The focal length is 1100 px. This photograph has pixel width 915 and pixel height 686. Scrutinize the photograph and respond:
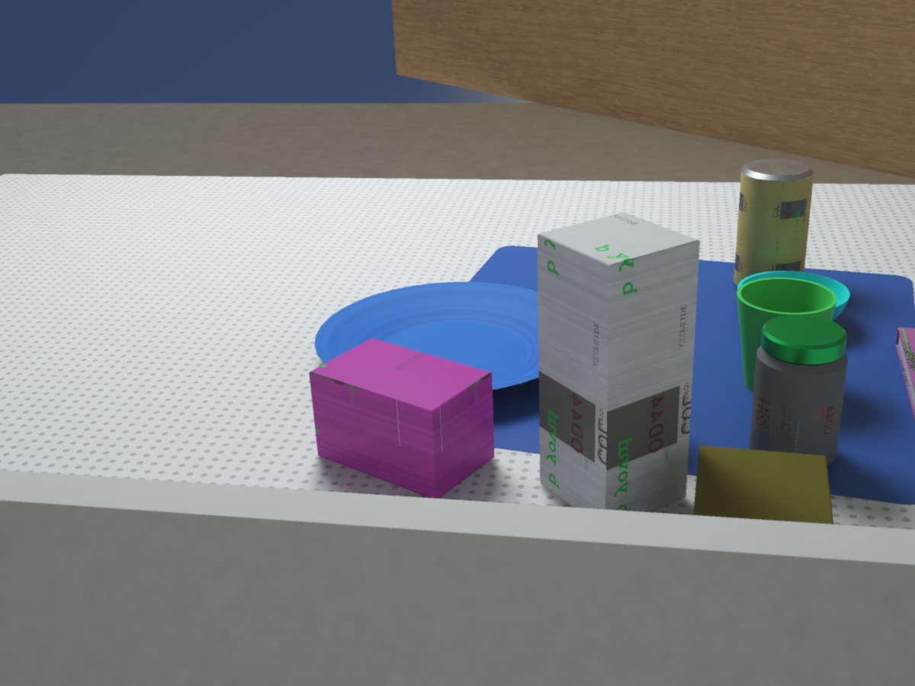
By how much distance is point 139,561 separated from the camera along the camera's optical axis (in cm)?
40.6

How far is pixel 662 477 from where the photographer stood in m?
0.73

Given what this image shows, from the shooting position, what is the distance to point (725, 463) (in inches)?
27.75

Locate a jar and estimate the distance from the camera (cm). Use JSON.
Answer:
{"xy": [799, 386], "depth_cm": 73.9}

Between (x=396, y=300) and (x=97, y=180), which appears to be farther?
(x=97, y=180)

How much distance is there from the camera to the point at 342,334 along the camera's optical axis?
982 mm

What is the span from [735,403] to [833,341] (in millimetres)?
147

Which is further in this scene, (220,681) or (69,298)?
(69,298)

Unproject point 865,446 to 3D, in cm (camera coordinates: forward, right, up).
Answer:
(80.2, 29.9, -7.6)

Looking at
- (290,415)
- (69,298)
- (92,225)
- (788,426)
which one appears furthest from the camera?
(92,225)

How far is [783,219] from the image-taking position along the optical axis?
1021 millimetres

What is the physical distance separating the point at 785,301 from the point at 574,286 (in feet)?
0.97

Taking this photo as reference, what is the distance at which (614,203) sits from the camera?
53.06 inches

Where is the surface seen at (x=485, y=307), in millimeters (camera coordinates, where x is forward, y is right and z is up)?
(1037, 26, 34)

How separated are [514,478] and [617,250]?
203 mm

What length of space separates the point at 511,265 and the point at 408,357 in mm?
385

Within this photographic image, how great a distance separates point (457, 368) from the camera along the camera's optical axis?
786 millimetres

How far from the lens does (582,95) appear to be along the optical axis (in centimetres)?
512.3
